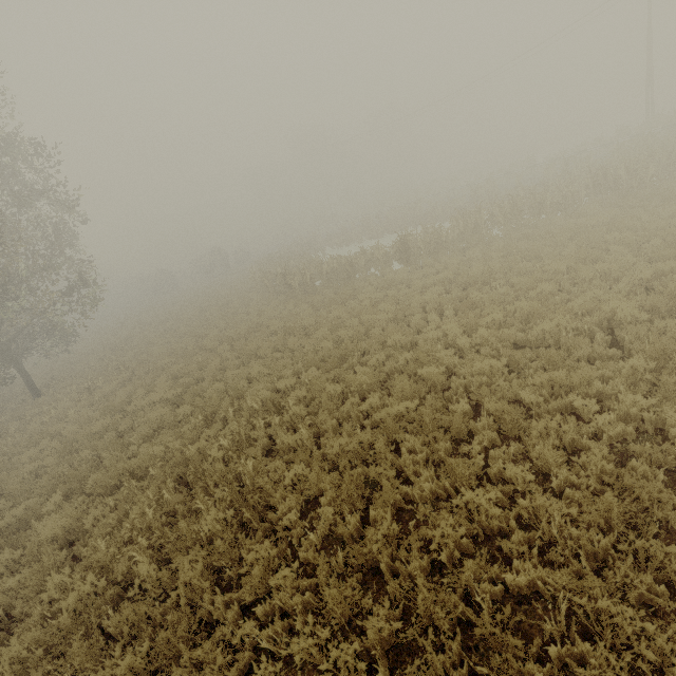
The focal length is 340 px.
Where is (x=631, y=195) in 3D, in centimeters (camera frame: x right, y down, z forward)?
(1343, -651, 1548)

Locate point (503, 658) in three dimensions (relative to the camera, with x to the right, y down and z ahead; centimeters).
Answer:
(173, 336, 354)

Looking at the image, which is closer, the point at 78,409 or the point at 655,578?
the point at 655,578

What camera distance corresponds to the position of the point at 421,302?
42.1 ft

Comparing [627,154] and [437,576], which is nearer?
[437,576]

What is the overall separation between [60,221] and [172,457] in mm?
20951

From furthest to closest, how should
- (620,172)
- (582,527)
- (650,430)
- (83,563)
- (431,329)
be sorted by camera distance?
1. (620,172)
2. (431,329)
3. (83,563)
4. (650,430)
5. (582,527)

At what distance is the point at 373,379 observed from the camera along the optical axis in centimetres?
874

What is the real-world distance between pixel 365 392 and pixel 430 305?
503 centimetres

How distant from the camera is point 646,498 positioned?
4.03 meters

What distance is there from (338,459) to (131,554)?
3950 millimetres

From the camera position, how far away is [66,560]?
7133 millimetres

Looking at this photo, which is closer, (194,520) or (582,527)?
(582,527)

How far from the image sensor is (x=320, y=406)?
334 inches

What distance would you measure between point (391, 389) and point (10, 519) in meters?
10.00

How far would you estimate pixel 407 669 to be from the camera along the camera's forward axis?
3.83 metres

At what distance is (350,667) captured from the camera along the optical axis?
149 inches

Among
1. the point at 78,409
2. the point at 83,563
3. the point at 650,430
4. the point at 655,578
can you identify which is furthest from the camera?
the point at 78,409

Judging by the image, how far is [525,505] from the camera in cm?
448

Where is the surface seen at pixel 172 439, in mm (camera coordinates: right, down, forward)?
(-4730, 2917, 9672)

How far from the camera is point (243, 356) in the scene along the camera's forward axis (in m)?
13.6

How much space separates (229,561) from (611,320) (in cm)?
961
